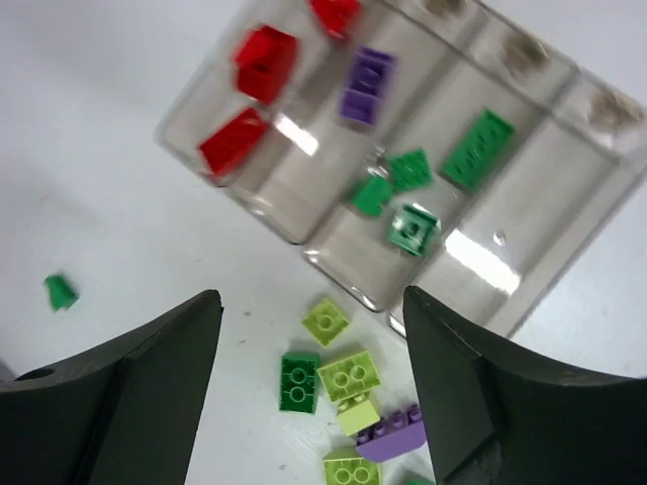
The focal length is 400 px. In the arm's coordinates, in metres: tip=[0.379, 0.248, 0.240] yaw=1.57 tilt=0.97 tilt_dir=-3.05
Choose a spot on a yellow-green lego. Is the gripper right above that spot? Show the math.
Yellow-green lego: at (351, 376)
Going straight down, the gripper lands at: (354, 288)
Offset right in the image ≈ -0.004 m
Offset up in the image ≈ -0.073 m
Image right, in the arm's axes = (cos(yaw), sin(yaw)) = (cos(1.57), sin(1.57)) = (0.001, 1.000)
Image up, in the arm's axes = (-sin(yaw), cos(yaw)) = (-1.000, 0.001)
Move = offset right · image right + offset up · image up = -0.004 · (0.001, 1.000) + (-0.073) · (-1.000, 0.001) = (0.073, -0.004) m
Target = tip + move = (0.379, 0.248) + (0.073, -0.004) = (0.452, 0.244) m
Distance to move = √(0.073² + (-0.004)²) = 0.073 m
Lined up (within 0.02 m)? 0.073 ≥ 0.02, so no
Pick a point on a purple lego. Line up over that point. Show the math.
Purple lego: at (394, 437)
Going straight down, the gripper lands at: (354, 288)
Offset right in the image ≈ 0.031 m
Offset up in the image ≈ -0.118 m
Image right, in the arm's axes = (cos(yaw), sin(yaw)) = (cos(1.57), sin(1.57)) = (0.001, 1.000)
Image up, in the arm's axes = (-sin(yaw), cos(yaw)) = (-1.000, 0.001)
Move = offset right · image right + offset up · image up = 0.031 · (0.001, 1.000) + (-0.118) · (-1.000, 0.001) = (0.118, 0.031) m
Target = tip + move = (0.379, 0.248) + (0.118, 0.031) = (0.497, 0.279) m
Distance to move = √(0.118² + 0.031²) = 0.122 m
Lined up already (within 0.02 m)? 0.122 ≥ 0.02, so no
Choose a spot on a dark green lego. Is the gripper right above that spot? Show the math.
Dark green lego: at (470, 164)
Going straight down, the gripper lands at: (354, 288)
Offset right in the image ≈ 0.102 m
Offset up in the image ≈ 0.104 m
Image right, in the arm's axes = (cos(yaw), sin(yaw)) = (cos(1.57), sin(1.57)) = (0.001, 1.000)
Image up, in the arm's axes = (-sin(yaw), cos(yaw)) = (-1.000, 0.001)
Move = offset right · image right + offset up · image up = 0.102 · (0.001, 1.000) + 0.104 · (-1.000, 0.001) = (-0.104, 0.102) m
Target = tip + move = (0.379, 0.248) + (-0.104, 0.102) = (0.275, 0.350) m
Distance to move = √((-0.104)² + 0.102²) = 0.146 m
Lined up (within 0.02 m)? 0.146 ≥ 0.02, so no
